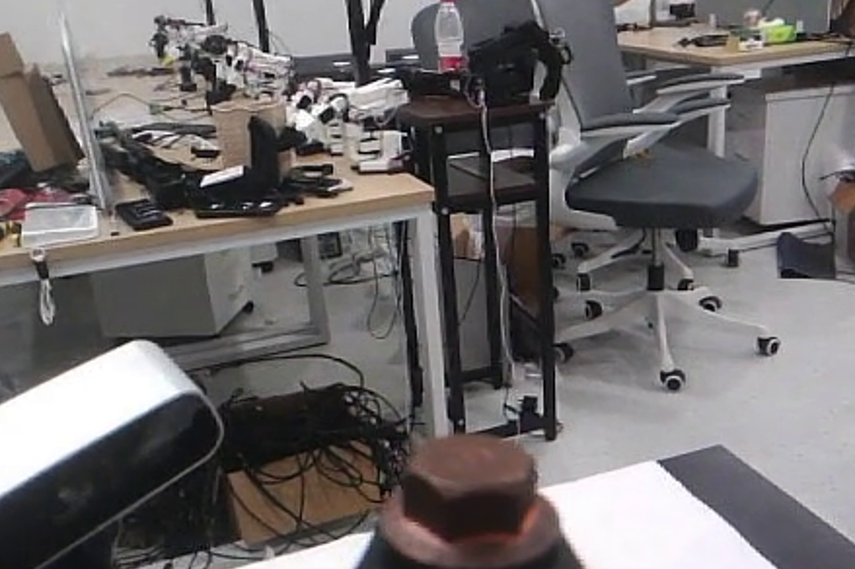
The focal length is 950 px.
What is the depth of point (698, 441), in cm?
238.6
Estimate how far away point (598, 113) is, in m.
2.612
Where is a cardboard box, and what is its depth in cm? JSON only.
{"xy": [39, 123], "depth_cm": 200.5}
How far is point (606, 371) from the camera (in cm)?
282.3
